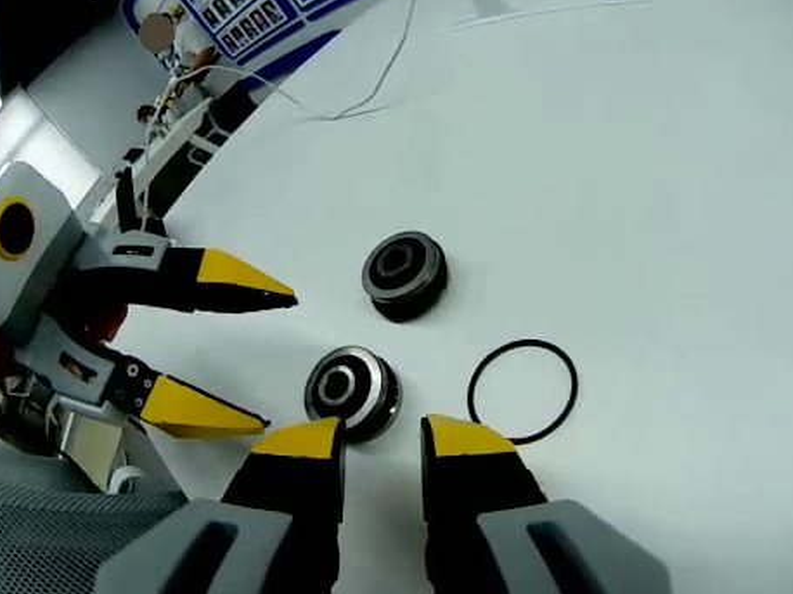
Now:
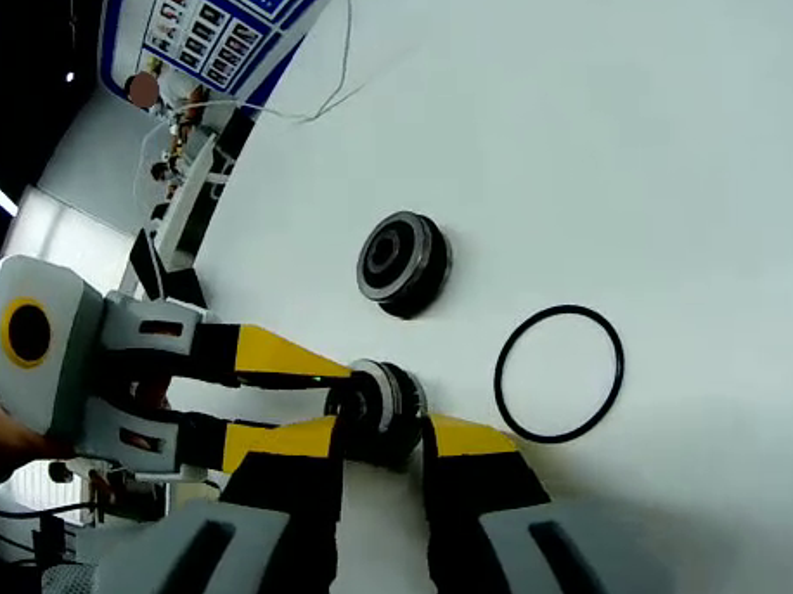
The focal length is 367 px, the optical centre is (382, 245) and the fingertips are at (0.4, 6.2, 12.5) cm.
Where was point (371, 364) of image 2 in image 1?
[365, 351]
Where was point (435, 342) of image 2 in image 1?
[418, 347]
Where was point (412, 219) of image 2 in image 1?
[426, 240]
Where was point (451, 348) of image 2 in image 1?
[431, 355]
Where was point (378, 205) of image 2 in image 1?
[386, 218]
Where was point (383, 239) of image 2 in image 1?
[396, 250]
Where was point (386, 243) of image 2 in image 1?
[399, 254]
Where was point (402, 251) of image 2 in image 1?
[412, 265]
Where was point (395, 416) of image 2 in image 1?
[376, 407]
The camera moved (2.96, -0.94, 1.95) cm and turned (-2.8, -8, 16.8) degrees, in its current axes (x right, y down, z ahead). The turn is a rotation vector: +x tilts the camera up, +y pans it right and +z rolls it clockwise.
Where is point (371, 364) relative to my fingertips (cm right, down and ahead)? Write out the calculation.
In image 1: (365, 351)
Lens distortion: small
Corrected for the turn = (365, 351) rotated by (2.8, 8, -16.8) degrees = (444, 326)
Parallax in x = 444 - 371 = 73 px
Pixels from centre = 444 - 382 = 62 px
Depth = (focal length × move right - pixels from centre × move ahead) / parallax = (367 × 2.96 - 62 × 1.95) / 73 = (1086.32 - 120.9) / 73 = 965.42 / 73 = 13.2 cm
Right of the camera ≈ -0.4 cm
Down from the camera ≈ 4.5 cm
From the fingertips = (right, down, depth) - fingertips = (-0.4, 4.5, 13.2) - (0.4, 6.2, 12.5) = (-0.8, -1.7, 0.7) cm
Between the fingers? maybe
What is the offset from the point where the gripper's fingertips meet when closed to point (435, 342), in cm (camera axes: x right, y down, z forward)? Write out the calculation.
In image 1: (418, 347)
Lens distortion: small
Corrected for the turn = (418, 347) rotated by (2.8, 8, -16.8) degrees = (496, 308)
Parallax in x = 496 - 435 = 61 px
Pixels from centre = 496 - 382 = 114 px
Depth = (focal length × move right - pixels from centre × move ahead) / parallax = (367 × 2.96 - 114 × 1.95) / 61 = (1086.32 - 222.3) / 61 = 864.02 / 61 = 14.2 cm
Right of the camera = (x - centre x) × depth / focal length = (435 - 382) × 14.2 / 367 = 2.1 cm
Down from the camera = (y - centre y) × depth / focal length = (342 - 245) × 14.2 / 367 = 3.8 cm
From the fingertips = (right, down, depth) - fingertips = (2.1, 3.8, 14.2) - (0.4, 6.2, 12.5) = (1.7, -2.4, 1.7) cm
Between the fingers? no
